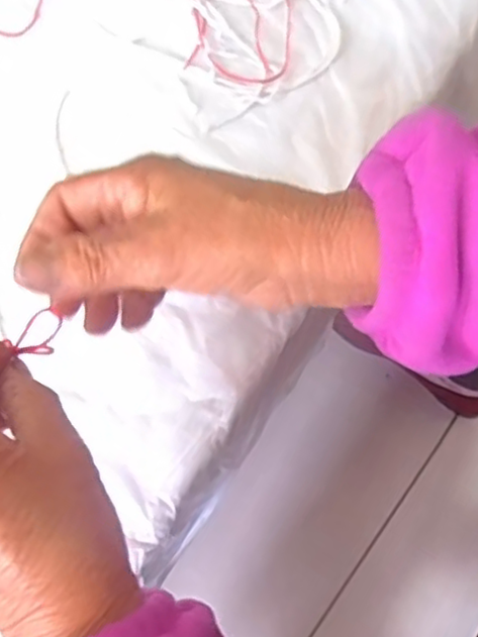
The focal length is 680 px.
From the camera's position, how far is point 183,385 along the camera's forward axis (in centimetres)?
37.9

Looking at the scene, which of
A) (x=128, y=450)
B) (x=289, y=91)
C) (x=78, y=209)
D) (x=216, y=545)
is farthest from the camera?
(x=216, y=545)

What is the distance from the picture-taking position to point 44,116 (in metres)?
0.431

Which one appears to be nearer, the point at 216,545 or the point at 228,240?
the point at 228,240

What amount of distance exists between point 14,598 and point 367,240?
17.9 centimetres

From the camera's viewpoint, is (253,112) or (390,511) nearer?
(253,112)

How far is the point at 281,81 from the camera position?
0.427 m

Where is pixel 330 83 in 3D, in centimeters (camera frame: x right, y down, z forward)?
(5.7, -14.4, 43.0)

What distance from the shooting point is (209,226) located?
0.260 m

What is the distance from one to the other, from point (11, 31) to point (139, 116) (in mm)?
104

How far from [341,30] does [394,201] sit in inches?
8.84

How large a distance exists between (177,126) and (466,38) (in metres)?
0.187

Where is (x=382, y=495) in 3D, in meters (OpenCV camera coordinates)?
(0.164, 0.203, 0.766)

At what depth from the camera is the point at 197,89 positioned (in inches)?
17.00

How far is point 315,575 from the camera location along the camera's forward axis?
2.407ft

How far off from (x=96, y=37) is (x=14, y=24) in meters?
0.054

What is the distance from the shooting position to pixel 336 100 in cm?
42.7

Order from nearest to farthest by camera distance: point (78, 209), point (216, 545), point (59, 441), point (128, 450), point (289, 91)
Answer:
point (59, 441) → point (78, 209) → point (128, 450) → point (289, 91) → point (216, 545)

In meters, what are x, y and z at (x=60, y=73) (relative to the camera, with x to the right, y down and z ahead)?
(-0.113, -0.154, 0.443)

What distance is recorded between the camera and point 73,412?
0.381 meters

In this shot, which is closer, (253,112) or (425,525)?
(253,112)

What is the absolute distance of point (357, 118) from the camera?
0.423 m

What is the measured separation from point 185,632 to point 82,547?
0.048m
